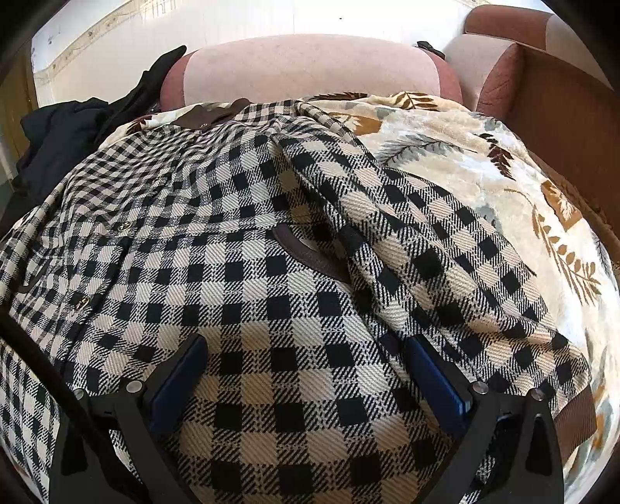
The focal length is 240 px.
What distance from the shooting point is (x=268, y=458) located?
0.240ft

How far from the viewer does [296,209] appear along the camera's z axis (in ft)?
0.529

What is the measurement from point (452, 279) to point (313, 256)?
0.077 metres

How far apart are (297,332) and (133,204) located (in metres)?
0.201

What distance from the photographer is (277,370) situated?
0.100 meters

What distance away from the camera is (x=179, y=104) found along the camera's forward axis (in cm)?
42.1

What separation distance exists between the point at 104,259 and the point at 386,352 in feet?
0.652

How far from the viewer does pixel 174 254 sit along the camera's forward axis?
0.142 metres

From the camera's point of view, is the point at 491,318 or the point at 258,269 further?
the point at 258,269

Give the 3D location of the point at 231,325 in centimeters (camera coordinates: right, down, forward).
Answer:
(-3.8, 3.1, 11.3)

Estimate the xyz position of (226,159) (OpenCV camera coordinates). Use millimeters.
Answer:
(-67, -88, 177)

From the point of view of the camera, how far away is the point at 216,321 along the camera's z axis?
114mm

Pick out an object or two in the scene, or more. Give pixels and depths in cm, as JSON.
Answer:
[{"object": "leaf-print blanket", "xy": [484, 163], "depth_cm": 26.1}, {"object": "black-and-cream checked jacket", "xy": [271, 252], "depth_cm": 14.1}, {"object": "sleeve", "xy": [446, 271], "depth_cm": 9.5}]

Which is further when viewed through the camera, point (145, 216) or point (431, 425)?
point (145, 216)

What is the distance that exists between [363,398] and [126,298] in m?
0.148

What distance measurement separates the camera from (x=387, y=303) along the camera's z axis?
0.104 m

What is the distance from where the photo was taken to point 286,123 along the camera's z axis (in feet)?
0.710

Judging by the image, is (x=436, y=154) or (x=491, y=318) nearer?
(x=491, y=318)
